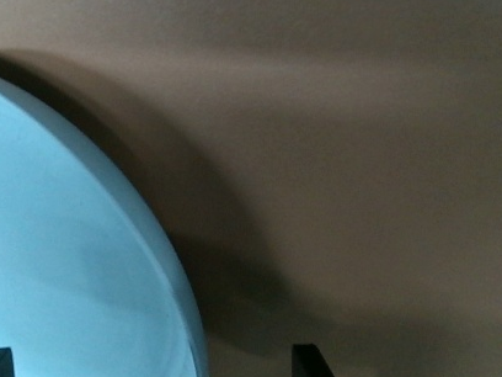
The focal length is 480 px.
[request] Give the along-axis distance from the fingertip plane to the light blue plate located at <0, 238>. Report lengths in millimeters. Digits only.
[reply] 51
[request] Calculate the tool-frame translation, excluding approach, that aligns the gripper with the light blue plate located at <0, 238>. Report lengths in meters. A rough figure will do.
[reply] left by 0.07, then up by 0.03
